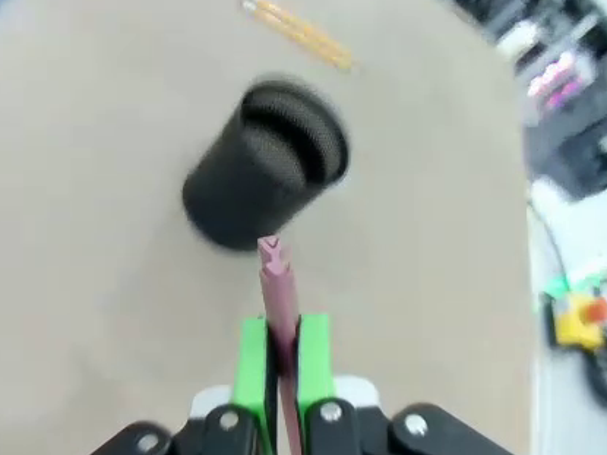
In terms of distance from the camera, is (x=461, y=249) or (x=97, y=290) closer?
(x=97, y=290)

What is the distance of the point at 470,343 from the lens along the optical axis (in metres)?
0.48

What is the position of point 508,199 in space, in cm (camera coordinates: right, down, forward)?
(25.1, -3.3, 61.8)

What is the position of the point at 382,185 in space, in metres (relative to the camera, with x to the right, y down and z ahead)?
(0.076, -0.040, 0.504)

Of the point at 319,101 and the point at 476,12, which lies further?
the point at 476,12

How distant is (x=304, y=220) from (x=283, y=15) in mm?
241

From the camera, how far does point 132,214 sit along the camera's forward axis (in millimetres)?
358

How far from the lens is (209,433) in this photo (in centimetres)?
10.8

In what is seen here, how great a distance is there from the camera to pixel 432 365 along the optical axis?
443 millimetres

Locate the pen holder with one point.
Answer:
(266,164)

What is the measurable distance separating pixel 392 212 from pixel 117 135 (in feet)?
0.85

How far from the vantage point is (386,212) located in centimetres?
49.2

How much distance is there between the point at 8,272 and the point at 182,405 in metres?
0.14

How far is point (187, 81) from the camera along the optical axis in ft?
1.42

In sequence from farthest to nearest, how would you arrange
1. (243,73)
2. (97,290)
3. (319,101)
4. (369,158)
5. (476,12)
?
(476,12) > (369,158) > (243,73) > (319,101) > (97,290)

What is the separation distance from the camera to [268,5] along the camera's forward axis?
0.53 meters

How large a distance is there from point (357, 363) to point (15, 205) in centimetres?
27.6

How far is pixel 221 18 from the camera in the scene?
48.5 cm
